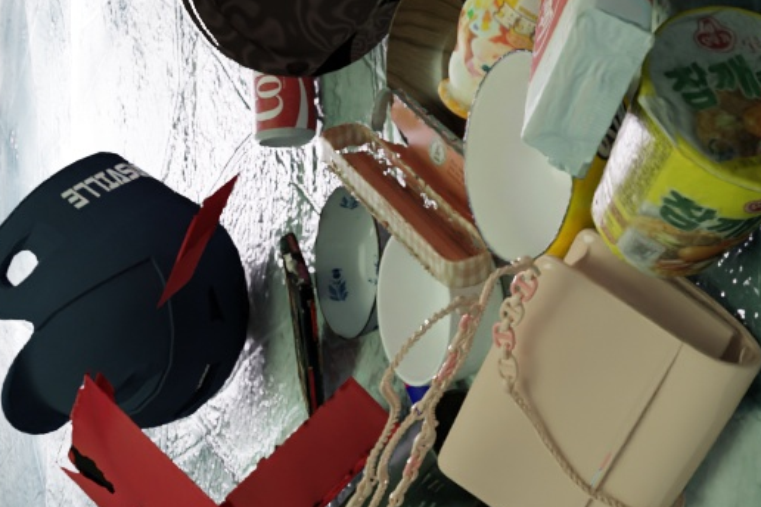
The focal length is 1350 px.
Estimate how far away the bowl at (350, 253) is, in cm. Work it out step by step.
Edge pixels: (354, 197), (338, 336)
Real span ≈ 10.2 cm
Apparent span = √((354 − 338)² + (336 − 197)²) = 140 px
Depth = focal length × real span ÷ apparent span = 1350 × 10.2 ÷ 140 = 98.4 cm
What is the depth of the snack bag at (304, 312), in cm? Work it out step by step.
Edge pixels: (288, 232), (317, 410)
Real span ≈ 14.3 cm
Apparent span = √((317 − 288)² + (410 − 232)²) = 180 px
Depth = focal length × real span ÷ apparent span = 1350 × 14.3 ÷ 180 = 107.2 cm
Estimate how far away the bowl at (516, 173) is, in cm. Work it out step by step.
Edge pixels: (523, 50), (523, 259)
Real span ≈ 11.4 cm
Apparent span = 259 − 50 = 209 px
Depth = focal length × real span ÷ apparent span = 1350 × 11.4 ÷ 209 = 73.6 cm
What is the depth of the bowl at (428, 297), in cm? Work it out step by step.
Edge pixels: (404, 247), (405, 384)
Real span ≈ 8.8 cm
Apparent span = √((405 − 404)² + (384 − 247)²) = 137 px
Depth = focal length × real span ÷ apparent span = 1350 × 8.8 ÷ 137 = 86.7 cm
